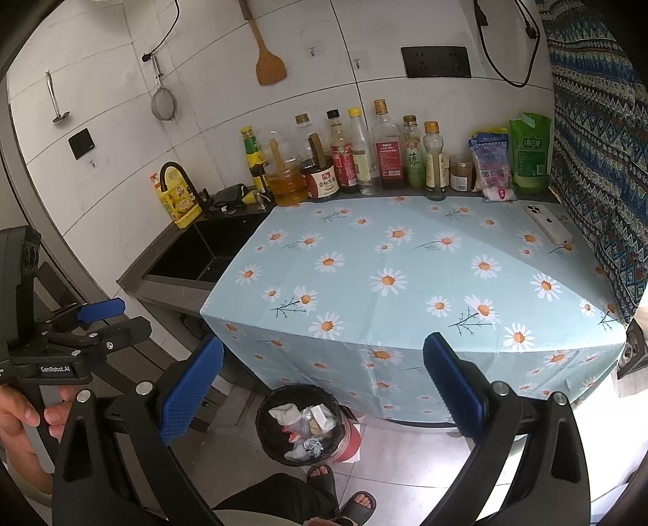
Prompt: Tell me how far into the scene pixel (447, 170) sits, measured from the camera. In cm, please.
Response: 54

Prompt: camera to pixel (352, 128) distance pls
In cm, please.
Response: 56

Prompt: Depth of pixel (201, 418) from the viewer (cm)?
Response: 103

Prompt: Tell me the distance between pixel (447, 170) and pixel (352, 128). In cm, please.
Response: 27

